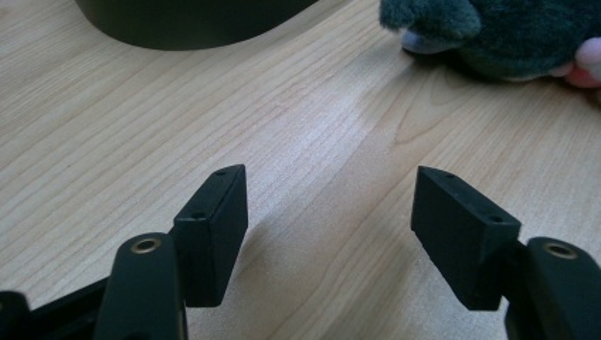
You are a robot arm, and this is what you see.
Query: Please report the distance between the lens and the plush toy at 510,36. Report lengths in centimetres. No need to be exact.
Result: 12 centimetres
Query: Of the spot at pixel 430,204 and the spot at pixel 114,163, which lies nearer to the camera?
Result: the spot at pixel 430,204
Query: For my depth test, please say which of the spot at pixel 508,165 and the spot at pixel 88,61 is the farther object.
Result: the spot at pixel 88,61
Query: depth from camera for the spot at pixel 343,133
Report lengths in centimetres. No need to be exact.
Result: 13 centimetres
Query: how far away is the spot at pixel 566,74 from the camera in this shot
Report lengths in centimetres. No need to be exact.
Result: 14 centimetres
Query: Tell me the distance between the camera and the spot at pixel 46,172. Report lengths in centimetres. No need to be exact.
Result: 13 centimetres
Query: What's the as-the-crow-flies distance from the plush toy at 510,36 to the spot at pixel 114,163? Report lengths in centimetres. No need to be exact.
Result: 17 centimetres
